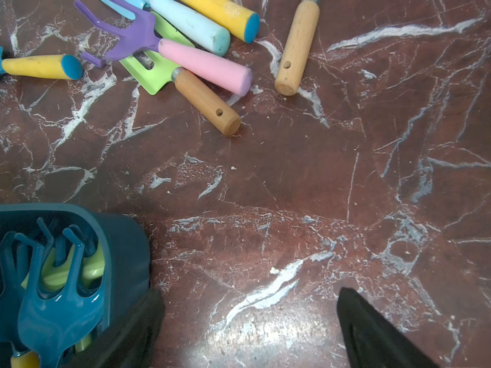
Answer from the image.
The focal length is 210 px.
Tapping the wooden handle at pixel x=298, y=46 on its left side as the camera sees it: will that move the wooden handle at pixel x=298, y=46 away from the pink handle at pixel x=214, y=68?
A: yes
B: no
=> A: yes
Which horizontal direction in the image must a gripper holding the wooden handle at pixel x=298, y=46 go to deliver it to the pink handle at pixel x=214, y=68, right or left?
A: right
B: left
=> B: left
